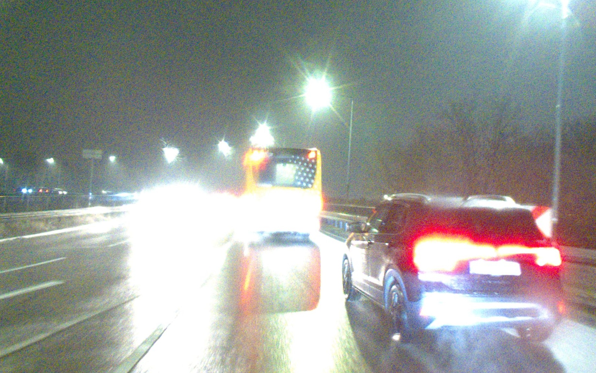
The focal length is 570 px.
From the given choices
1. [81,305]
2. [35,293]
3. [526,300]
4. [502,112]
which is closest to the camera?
[526,300]

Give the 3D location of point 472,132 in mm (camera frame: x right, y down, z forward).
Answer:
(11078, -3274, 35970)

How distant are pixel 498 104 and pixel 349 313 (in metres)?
34.9

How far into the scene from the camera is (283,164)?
18499 mm

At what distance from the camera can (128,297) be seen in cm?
877

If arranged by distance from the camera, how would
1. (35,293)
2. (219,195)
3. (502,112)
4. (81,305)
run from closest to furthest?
(81,305), (35,293), (502,112), (219,195)

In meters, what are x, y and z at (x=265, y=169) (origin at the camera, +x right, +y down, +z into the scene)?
(-1.05, -0.53, 18.46)

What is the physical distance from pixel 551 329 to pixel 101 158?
27066 mm

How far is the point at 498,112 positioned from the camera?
39799mm

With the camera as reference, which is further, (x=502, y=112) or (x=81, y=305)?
(x=502, y=112)

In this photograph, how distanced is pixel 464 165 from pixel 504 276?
32796 mm

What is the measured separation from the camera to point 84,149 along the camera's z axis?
93.6 feet

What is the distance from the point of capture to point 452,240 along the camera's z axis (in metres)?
5.19

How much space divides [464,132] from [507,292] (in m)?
33.0

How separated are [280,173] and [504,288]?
13.6 m

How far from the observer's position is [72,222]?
86.9ft

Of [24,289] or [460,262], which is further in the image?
[24,289]

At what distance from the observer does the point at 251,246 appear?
58.4 feet

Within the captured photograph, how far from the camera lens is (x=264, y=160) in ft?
60.7

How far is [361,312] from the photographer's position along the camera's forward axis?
777cm

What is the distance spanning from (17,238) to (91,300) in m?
12.5

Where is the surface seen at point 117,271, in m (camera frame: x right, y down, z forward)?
(-3.82, 1.71, 12.03)

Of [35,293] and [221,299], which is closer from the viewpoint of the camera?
[221,299]
